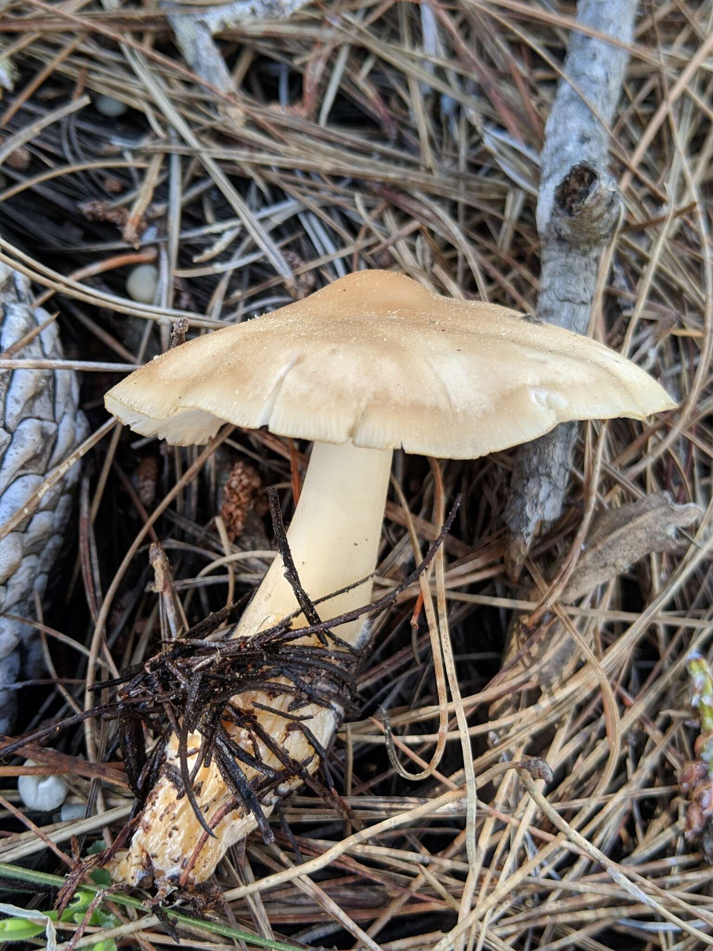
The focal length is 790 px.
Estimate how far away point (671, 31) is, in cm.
19.6
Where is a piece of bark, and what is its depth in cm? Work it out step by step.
Location: (593, 571)
Endpoints: (490, 718), (667, 493)
Apparent size = sqrt((667 - 490)**2 + (718 - 493)**2) = 286 px
Actual size ~ 5.4 cm
Distance = focal length * actual size / apparent size = 790 * 5.4 / 286 = 14.9 cm
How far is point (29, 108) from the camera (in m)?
0.168
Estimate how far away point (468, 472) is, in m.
0.170
